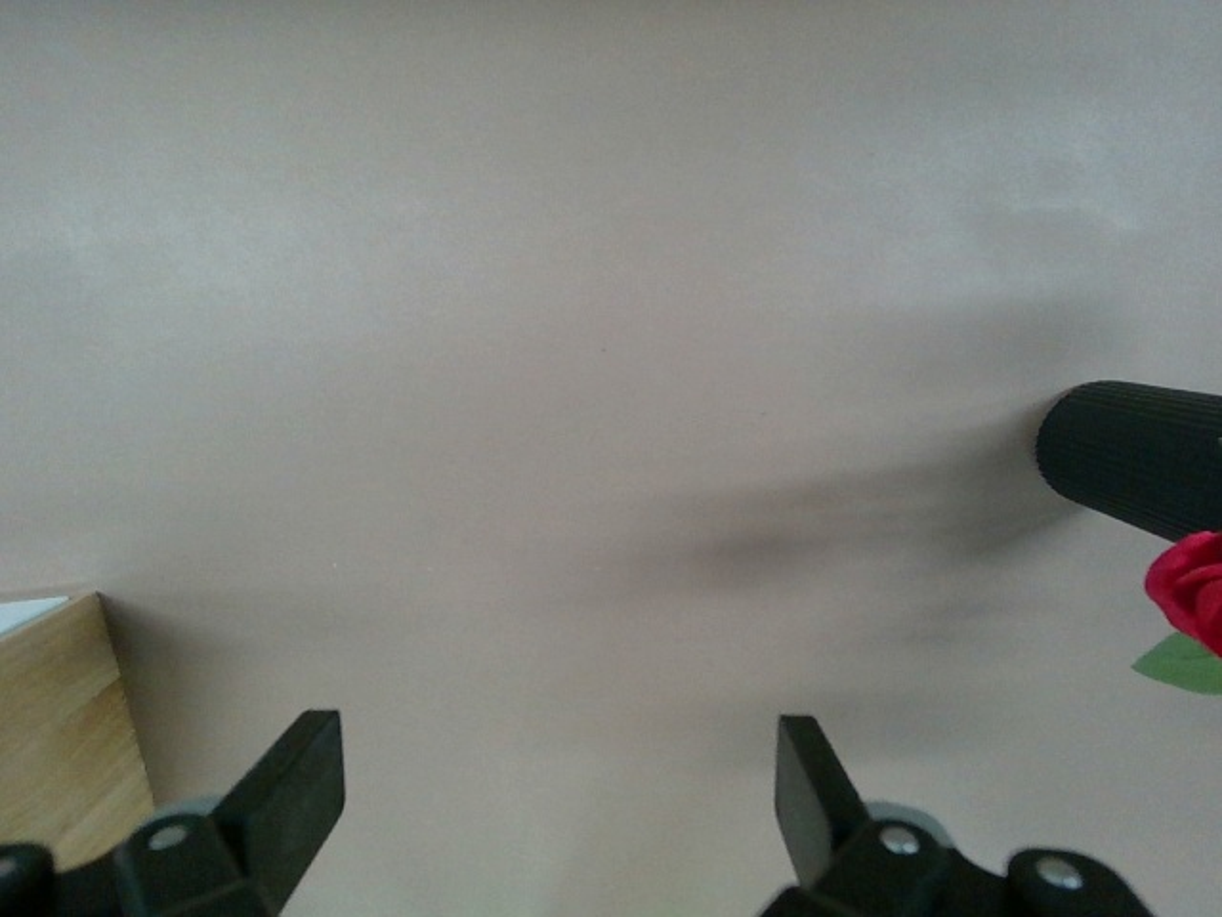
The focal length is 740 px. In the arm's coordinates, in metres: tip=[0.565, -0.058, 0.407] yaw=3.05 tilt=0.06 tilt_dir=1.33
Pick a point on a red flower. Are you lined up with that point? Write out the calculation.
Red flower: at (1186, 577)
Going straight down, the gripper lands at: (600, 448)
Offset right in the image ≈ 0.216 m
Offset up in the image ≈ -0.002 m
Image right, in the arm's axes = (cos(yaw), sin(yaw)) = (cos(3.05), sin(3.05)) = (-0.996, 0.091)
Image up, in the arm's axes = (-sin(yaw), cos(yaw)) = (-0.091, -0.996)
Move = offset right × image right + offset up × image up = 0.216 × (-0.996, 0.091) + (-0.002) × (-0.091, -0.996) = (-0.215, 0.022) m
Target = tip + move = (0.565, -0.058) + (-0.215, 0.022) = (0.350, -0.036) m
Length of the move = √((-0.215)² + 0.022²) = 0.216 m
Lined up (within 0.02 m)? 0.216 ≥ 0.02, so no
